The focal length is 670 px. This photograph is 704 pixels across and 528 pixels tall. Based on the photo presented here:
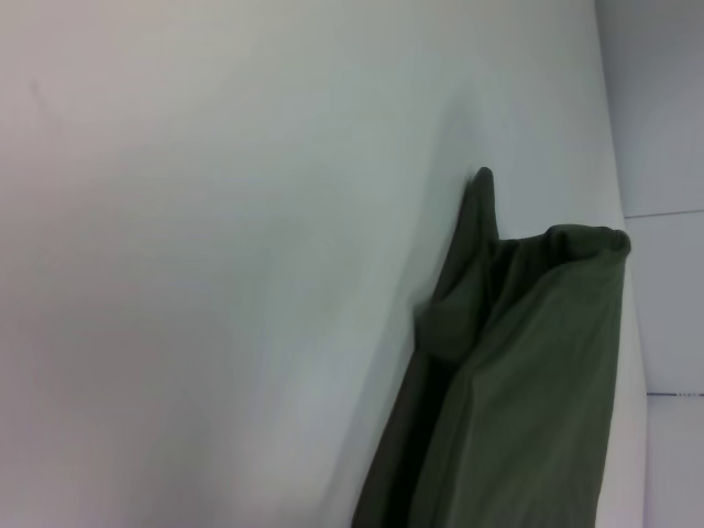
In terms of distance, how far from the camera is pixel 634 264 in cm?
105.0

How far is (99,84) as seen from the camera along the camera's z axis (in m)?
0.127

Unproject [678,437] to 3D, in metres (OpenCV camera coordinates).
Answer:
(0.558, 0.282, 1.132)

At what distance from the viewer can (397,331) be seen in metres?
0.243

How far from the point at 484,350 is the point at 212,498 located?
136 millimetres

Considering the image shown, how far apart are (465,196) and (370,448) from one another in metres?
0.152

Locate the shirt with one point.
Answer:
[528, 386]

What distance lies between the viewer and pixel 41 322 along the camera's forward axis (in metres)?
0.112

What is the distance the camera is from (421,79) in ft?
0.927

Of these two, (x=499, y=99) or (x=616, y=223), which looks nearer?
(x=499, y=99)

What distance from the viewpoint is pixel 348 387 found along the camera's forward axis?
0.205 metres

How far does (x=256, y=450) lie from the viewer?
0.533ft

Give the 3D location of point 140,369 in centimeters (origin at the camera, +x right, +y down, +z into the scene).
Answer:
(-4.0, 1.9, 13.1)

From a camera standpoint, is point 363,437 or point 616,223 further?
point 616,223

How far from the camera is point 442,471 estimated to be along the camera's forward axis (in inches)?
9.01

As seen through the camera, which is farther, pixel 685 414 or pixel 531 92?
pixel 685 414

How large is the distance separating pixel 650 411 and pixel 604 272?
1.027 meters

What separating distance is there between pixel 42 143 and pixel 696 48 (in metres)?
0.903
